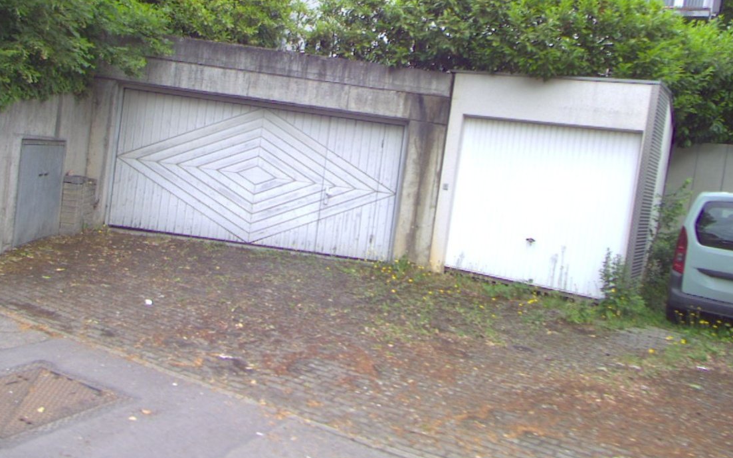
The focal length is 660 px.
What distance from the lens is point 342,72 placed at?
966cm

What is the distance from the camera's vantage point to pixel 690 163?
563 inches

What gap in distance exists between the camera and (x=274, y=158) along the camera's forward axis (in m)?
10.00

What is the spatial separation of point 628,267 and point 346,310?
4.02 metres

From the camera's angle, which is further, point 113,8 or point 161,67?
point 161,67

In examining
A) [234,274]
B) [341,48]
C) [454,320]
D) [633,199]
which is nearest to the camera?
[454,320]

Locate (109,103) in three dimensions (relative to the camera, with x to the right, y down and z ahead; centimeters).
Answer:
(-383, -180, 939)

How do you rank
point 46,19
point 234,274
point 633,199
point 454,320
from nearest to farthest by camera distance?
point 46,19 < point 454,320 < point 234,274 < point 633,199

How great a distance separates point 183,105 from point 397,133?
333cm

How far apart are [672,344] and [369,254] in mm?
4180

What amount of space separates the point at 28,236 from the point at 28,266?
0.85 meters

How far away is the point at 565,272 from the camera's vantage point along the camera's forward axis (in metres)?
9.37

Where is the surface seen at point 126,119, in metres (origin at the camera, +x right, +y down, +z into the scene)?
(-3.69, -1.62, 9.68)

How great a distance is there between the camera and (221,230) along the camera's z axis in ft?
32.7

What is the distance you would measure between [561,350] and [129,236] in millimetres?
6211

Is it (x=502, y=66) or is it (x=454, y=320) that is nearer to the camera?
(x=454, y=320)

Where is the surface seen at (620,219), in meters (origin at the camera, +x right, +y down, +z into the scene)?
(3.35, -0.14, 9.16)

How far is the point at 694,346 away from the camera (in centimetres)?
791

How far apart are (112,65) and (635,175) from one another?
701 cm

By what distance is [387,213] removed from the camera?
33.6 ft

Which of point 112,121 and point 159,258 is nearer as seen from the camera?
point 159,258

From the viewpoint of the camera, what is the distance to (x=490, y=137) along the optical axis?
9844 mm

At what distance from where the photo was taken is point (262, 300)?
7.02 meters
